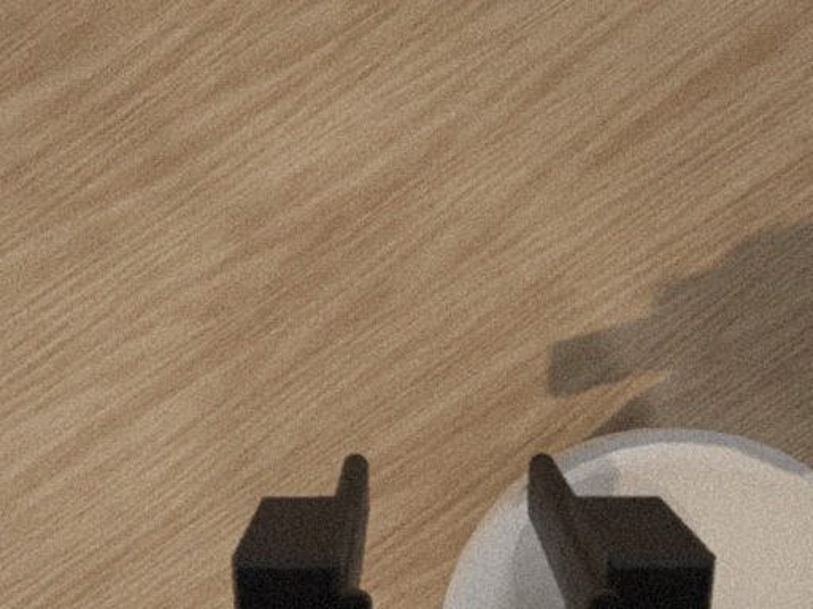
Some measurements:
what's the forward distance to the bowl at (x=697, y=482) from the fingertips along the tool axis
Round it.

To be level with the bowl at (x=697, y=482), the gripper must still advance 3 centimeters.

How far ahead of the fingertips, in the direction they point, is pixel (x=35, y=146)? Round it.

Pixel (x=35, y=146) lies ahead of the gripper tips, along the gripper axis, by 4 centimeters.

What's the approach-axis offset to pixel (x=389, y=314) from the fingertips? Round it.

The remaining forward travel before the fingers are even with pixel (x=389, y=314) is 4 centimeters.

lateral offset of the bowl at (x=697, y=482) from the gripper fingers? Round it.

The sideways correction needed to align the end effector with the bowl at (x=697, y=482) is 8 centimeters to the right.

What lateral offset do the fingertips have to make up to be aligned with pixel (x=35, y=146)? Round it.

The off-center distance of pixel (x=35, y=146) from the gripper centerline is 11 centimeters to the left.

For alignment with pixel (x=389, y=314), is a left correction of the hand required? True or false?

True

Alignment to pixel (x=812, y=584), two components please: lateral and vertical. Round it.

For the TCP to aim directly at pixel (x=812, y=584), the required in-plane correction is 10 centimeters to the right and 4 centimeters down.

